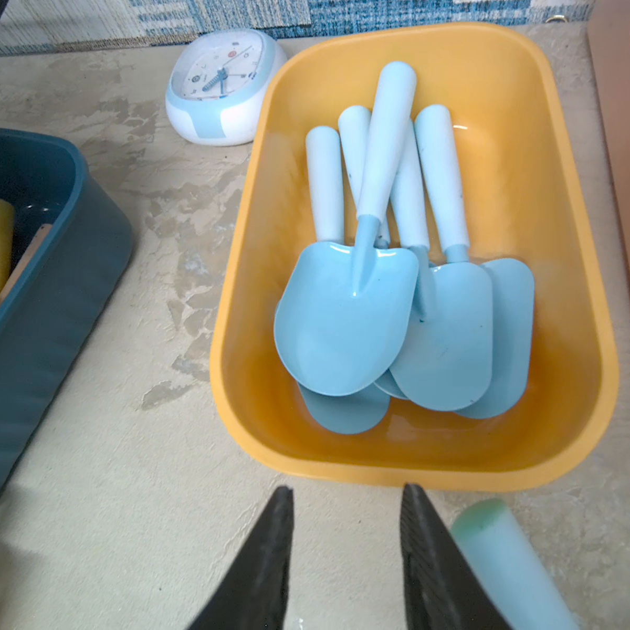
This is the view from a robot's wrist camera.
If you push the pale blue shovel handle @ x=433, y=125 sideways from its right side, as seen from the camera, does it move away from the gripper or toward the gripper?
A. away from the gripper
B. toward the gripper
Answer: B
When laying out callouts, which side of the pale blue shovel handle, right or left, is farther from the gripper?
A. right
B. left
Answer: A
